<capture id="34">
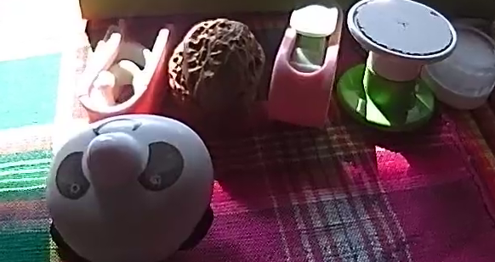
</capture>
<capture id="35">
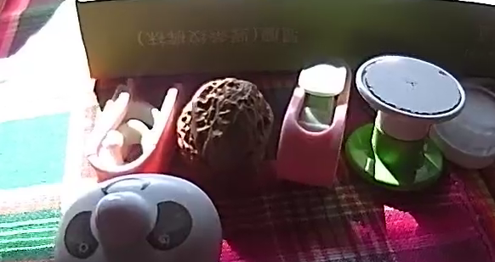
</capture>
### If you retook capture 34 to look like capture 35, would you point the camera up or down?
up

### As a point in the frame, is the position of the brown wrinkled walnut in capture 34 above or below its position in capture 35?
above

